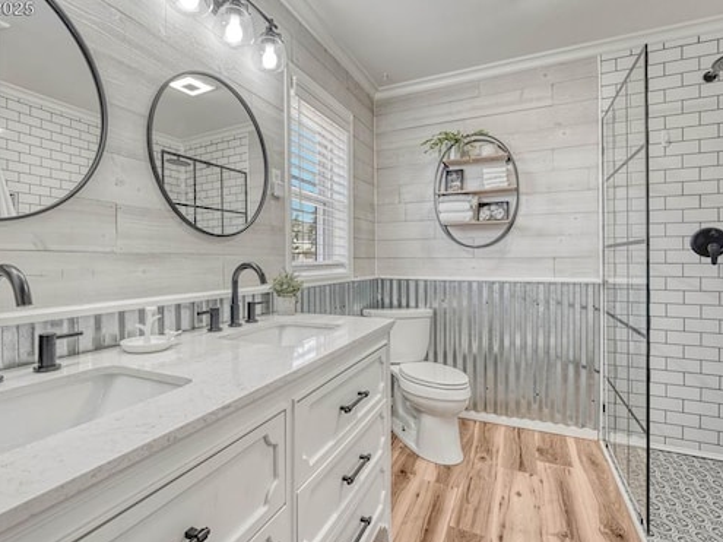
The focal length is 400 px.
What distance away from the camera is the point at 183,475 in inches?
25.0

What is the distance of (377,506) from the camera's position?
1.57m

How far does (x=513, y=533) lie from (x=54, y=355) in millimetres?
1876

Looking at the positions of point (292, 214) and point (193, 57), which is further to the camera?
point (292, 214)

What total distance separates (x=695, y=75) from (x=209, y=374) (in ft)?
10.5

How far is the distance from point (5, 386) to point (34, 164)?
1.82 ft

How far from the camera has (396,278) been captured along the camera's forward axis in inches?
127

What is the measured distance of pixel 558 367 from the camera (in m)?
2.81

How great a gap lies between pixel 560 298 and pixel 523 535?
154cm

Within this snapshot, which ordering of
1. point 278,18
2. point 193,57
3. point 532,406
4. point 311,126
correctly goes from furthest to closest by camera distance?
point 532,406
point 311,126
point 278,18
point 193,57

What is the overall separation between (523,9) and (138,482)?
2812mm

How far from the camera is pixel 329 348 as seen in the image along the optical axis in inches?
45.2

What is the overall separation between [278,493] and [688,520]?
201 cm

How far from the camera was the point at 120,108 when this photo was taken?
120 cm

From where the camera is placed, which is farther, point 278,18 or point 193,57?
point 278,18

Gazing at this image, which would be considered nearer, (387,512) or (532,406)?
(387,512)

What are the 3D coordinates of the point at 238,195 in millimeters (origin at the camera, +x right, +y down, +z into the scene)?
(-539, -330, 1722)

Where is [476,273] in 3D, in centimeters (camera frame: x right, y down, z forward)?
(82, 2, 303)

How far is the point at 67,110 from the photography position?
1.04 metres

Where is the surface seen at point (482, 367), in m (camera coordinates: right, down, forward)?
(0.85, 0.69, 2.98)

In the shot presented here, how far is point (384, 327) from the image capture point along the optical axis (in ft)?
5.16

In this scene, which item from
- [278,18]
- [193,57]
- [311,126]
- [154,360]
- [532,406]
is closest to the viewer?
[154,360]

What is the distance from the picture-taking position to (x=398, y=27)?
8.07 feet
